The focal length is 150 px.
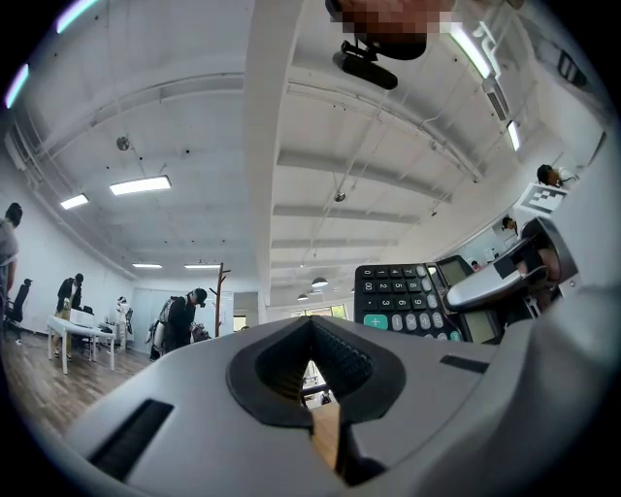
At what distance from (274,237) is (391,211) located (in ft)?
12.988

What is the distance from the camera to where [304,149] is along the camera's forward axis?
233.3 centimetres

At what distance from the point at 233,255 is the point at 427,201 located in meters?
7.162

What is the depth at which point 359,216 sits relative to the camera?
14.042 ft

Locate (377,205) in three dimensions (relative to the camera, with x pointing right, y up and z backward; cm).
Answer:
(201.7, 121.2, -404.8)

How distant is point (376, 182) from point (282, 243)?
3468 millimetres

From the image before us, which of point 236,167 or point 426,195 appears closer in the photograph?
point 236,167

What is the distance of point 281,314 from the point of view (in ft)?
21.176

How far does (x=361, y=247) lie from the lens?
5.733 metres

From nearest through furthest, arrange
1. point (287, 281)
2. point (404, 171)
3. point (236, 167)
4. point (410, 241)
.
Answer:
point (236, 167) → point (404, 171) → point (410, 241) → point (287, 281)

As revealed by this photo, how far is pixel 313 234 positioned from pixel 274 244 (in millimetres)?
1404

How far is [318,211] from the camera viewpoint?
13.003 ft

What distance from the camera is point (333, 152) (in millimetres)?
2445

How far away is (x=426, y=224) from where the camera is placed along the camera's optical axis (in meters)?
4.886

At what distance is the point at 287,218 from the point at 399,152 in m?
3.148

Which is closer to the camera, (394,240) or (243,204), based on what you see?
(243,204)

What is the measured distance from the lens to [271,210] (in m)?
1.368

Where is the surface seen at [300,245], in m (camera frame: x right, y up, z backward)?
(-0.343, 0.033, -5.169)

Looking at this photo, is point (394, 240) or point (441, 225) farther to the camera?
point (394, 240)

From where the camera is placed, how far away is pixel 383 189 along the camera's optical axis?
349.4 centimetres

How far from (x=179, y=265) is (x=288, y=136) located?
18.923 feet

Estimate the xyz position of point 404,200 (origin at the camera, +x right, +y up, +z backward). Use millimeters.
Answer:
(2873, 1394, -3928)

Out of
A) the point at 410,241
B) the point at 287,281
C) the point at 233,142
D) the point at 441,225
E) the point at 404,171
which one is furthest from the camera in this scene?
the point at 287,281
